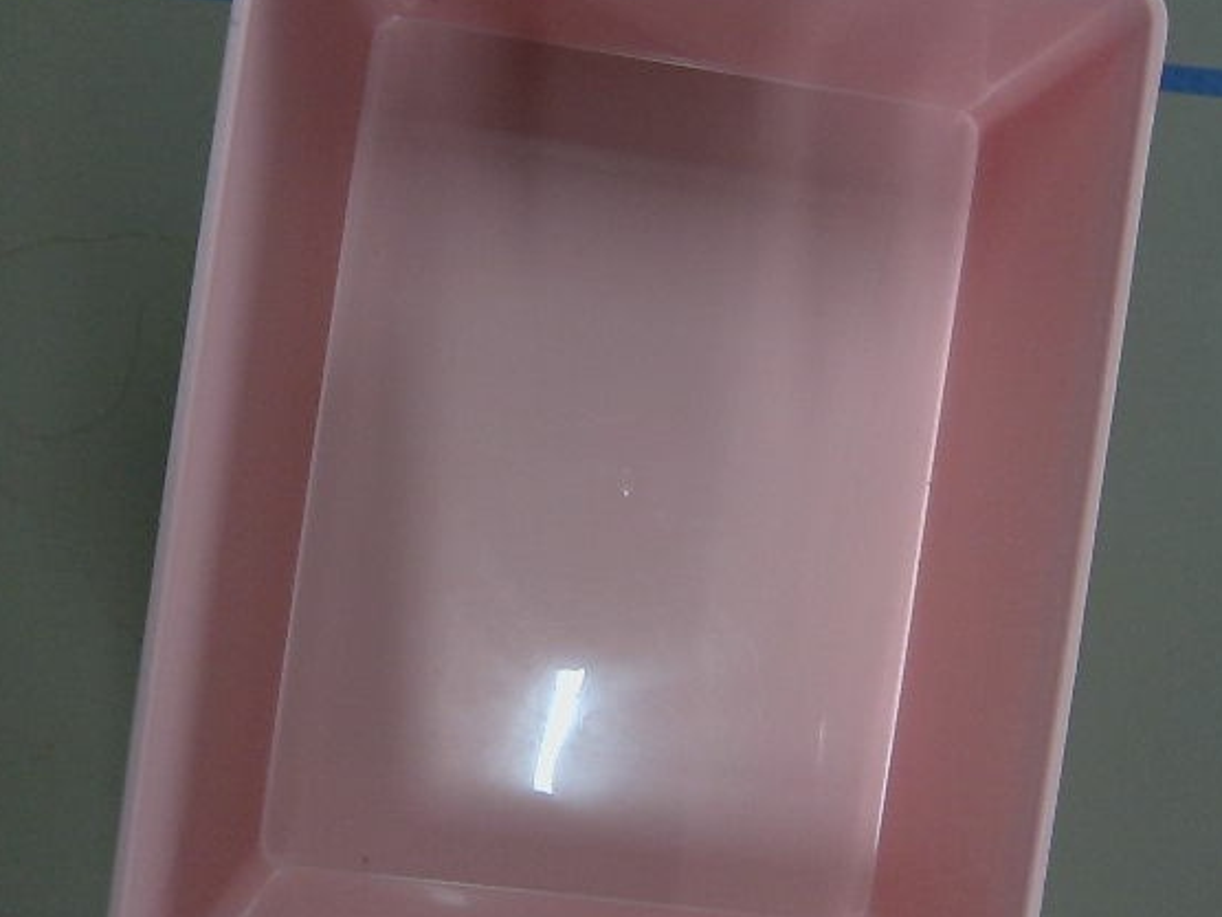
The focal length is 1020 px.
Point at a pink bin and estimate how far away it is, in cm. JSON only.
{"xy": [664, 251], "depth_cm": 36.6}
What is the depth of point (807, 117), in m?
0.37
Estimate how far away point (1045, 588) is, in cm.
29.2
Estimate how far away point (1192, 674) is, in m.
0.39
